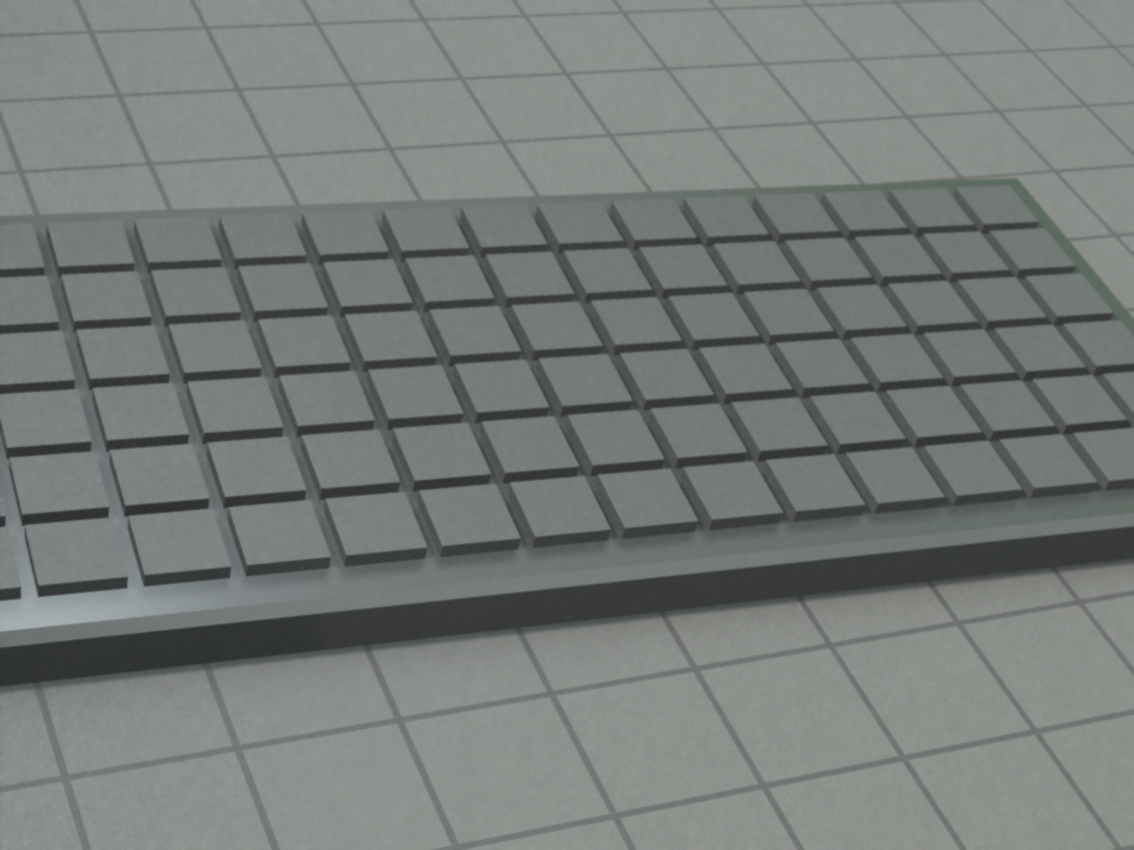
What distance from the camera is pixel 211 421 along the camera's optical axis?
1.436 ft

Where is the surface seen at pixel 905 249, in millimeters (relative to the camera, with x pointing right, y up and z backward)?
(82, 42, -535)

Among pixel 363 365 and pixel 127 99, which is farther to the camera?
pixel 127 99

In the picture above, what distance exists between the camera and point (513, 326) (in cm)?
48.6

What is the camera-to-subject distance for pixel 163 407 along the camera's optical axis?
438 millimetres

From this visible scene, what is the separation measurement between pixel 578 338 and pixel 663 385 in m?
0.022

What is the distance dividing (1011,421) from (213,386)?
17.5 cm

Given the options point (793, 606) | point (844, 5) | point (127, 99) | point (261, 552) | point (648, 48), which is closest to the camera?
point (261, 552)

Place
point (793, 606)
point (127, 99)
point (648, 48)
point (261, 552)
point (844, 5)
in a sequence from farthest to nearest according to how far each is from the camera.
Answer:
point (844, 5), point (648, 48), point (127, 99), point (793, 606), point (261, 552)

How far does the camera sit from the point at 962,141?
2.022ft

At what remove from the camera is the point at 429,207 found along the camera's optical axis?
1.694ft

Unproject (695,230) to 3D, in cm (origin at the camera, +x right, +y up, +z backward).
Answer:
(3.1, 4.7, -52.9)

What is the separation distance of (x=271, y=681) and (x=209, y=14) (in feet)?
0.805

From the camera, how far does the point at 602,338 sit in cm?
48.9

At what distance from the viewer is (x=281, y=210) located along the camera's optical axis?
0.504 meters

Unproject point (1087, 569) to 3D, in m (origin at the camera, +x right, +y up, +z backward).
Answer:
(0.113, -0.032, -0.480)

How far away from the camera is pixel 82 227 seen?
1.574ft

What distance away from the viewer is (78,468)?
16.54 inches

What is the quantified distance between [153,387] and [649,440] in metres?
0.102

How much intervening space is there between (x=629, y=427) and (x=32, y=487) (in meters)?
0.123

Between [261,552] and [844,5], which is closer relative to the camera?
[261,552]

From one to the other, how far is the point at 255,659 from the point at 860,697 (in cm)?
11.9

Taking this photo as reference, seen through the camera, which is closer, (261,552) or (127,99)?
(261,552)
